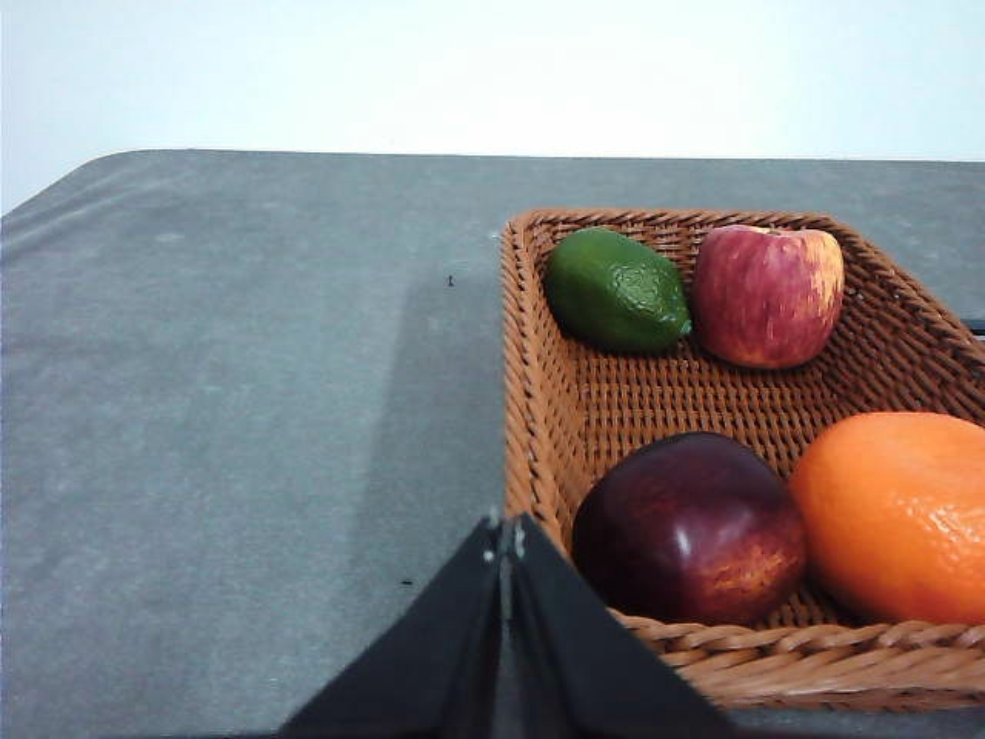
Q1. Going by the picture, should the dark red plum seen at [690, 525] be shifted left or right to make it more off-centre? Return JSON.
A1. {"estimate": "right"}

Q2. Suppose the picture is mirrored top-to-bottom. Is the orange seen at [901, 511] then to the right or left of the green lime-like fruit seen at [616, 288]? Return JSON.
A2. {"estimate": "right"}

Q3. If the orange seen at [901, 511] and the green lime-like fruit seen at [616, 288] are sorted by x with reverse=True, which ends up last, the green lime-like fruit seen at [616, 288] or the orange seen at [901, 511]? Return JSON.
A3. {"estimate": "the green lime-like fruit"}

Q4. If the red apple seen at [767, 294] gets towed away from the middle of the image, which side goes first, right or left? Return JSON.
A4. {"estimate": "right"}

